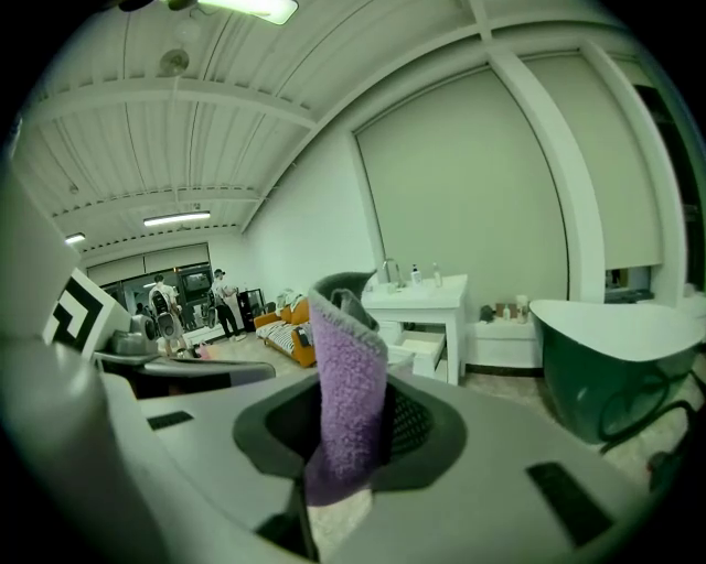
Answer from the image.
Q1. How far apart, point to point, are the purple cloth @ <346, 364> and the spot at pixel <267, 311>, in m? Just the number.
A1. 3.79

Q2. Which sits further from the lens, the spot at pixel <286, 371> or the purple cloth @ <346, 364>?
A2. spot at pixel <286, 371>

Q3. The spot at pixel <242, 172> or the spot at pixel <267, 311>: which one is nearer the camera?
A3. spot at pixel <242, 172>

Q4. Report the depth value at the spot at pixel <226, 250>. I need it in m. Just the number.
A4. 3.62

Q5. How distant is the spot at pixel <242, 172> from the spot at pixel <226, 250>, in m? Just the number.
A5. 2.38

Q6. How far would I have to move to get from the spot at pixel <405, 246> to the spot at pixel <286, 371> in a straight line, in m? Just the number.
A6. 1.87

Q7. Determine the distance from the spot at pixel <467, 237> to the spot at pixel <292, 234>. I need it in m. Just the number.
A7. 2.21

